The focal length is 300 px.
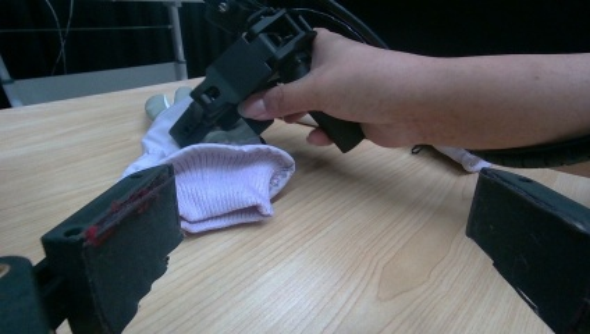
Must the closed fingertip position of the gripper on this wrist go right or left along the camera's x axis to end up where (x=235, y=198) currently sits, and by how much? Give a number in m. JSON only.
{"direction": "left", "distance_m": 0.047}

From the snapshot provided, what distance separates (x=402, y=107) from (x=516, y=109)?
5.7cm

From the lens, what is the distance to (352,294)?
0.517 ft

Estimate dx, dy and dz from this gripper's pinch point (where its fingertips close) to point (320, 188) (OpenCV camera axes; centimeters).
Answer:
(1.1, 1.0, 13.1)

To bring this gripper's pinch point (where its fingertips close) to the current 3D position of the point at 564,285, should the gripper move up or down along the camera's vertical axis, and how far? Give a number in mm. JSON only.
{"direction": "down", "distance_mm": 17}

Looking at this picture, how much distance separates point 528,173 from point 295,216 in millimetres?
229

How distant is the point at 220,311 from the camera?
14.6 centimetres

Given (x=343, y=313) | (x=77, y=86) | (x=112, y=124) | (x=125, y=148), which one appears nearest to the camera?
(x=343, y=313)

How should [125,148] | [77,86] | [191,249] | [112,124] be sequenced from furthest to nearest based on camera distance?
[77,86] > [112,124] > [125,148] > [191,249]

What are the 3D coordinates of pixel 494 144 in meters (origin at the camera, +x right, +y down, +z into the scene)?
(0.116, -0.014, 0.175)

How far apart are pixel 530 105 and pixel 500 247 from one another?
116mm

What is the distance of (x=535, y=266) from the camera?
6.7 centimetres

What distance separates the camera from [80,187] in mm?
233

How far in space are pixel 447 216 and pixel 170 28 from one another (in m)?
1.71

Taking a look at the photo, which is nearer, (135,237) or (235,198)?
(135,237)

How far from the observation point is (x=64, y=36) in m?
1.29

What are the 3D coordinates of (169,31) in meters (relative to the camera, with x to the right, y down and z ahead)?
(-0.655, -0.707, 1.559)

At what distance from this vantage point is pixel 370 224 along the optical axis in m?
0.21

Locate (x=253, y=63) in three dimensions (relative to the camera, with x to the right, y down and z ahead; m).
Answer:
(-0.027, -0.069, 0.201)

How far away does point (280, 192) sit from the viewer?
237mm

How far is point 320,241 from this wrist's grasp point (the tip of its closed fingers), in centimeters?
8.8

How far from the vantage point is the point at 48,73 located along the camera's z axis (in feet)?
4.31

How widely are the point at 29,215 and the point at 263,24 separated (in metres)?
0.20

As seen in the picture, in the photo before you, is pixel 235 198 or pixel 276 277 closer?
pixel 276 277

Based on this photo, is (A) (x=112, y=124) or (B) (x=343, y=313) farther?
(A) (x=112, y=124)

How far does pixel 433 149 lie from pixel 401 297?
201 mm

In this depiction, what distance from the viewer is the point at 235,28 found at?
0.23m
